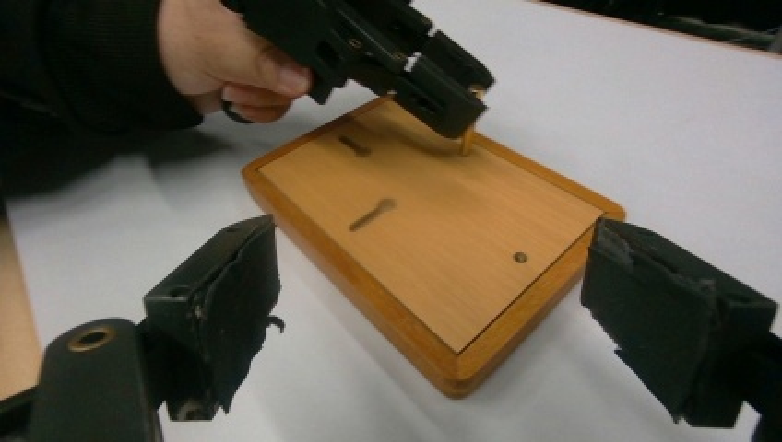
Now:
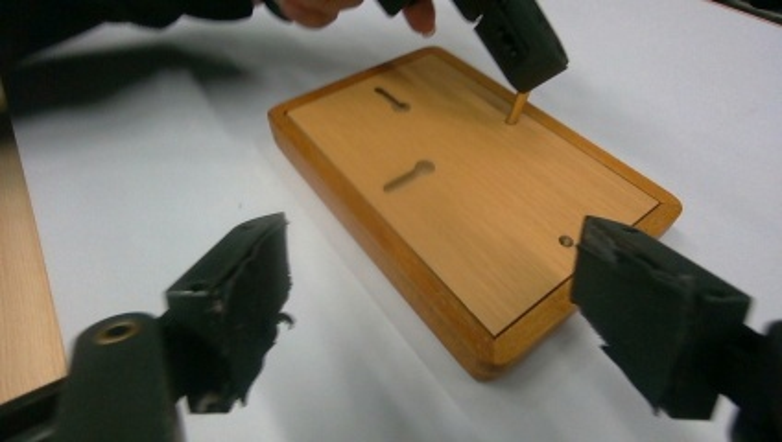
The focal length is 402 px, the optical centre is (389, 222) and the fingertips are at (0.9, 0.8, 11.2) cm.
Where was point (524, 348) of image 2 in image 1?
[486, 362]
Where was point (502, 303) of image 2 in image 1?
[463, 322]
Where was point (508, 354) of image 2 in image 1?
[471, 369]
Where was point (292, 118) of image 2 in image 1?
[263, 173]
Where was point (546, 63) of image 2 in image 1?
[468, 110]
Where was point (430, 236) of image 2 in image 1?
[394, 267]
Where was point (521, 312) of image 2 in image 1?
[481, 328]
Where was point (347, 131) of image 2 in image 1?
[314, 180]
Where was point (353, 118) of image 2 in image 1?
[319, 167]
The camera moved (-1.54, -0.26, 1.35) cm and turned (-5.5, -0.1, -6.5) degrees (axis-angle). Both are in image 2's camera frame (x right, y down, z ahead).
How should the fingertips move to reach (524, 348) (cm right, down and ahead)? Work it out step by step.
Same point in image 1: (486, 362)
Lens distortion: small
Without the rotation = (486, 362) rotated by (5.5, 0.1, 6.5) degrees = (470, 330)
Parallax in x = 470 - 524 = -54 px
Pixels from centre = 470 - 389 = 81 px
Depth = (focal length * move right - pixels from centre * move ahead) / parallax = (402 * (-1.54) - 81 * 1.35) / (-54) = (-619.08 - 109.35) / (-54) = -728.43 / (-54) = 13.5 cm
Right of the camera = (x - centre x) * depth / focal length = (524 - 389) * 13.5 / 402 = 4.5 cm
Down from the camera = (y - centre y) * depth / focal length = (348 - 222) * 13.5 / 402 = 4.2 cm
Offset = (right, down, depth) - fingertips = (4.5, 4.2, 13.5) - (0.9, 0.8, 11.2) = (3.6, 3.4, 2.3) cm
Between the fingers? no
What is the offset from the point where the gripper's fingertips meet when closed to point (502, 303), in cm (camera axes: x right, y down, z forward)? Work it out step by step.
Same point in image 1: (463, 322)
Lens distortion: small
Without the rotation = (463, 322) rotated by (5.5, 0.1, 6.5) degrees = (453, 290)
Parallax in x = 453 - 502 = -49 px
Pixels from centre = 453 - 389 = 64 px
Depth = (focal length * move right - pixels from centre * move ahead) / parallax = (402 * (-1.54) - 64 * 1.35) / (-49) = (-619.08 - 86.4) / (-49) = -705.48 / (-49) = 14.4 cm
Right of the camera = (x - centre x) * depth / focal length = (502 - 389) * 14.4 / 402 = 4.0 cm
Down from the camera = (y - centre y) * depth / focal length = (303 - 222) * 14.4 / 402 = 2.9 cm
Offset = (right, down, depth) - fingertips = (4.0, 2.9, 14.4) - (0.9, 0.8, 11.2) = (3.1, 2.1, 3.2) cm
Between the fingers? no
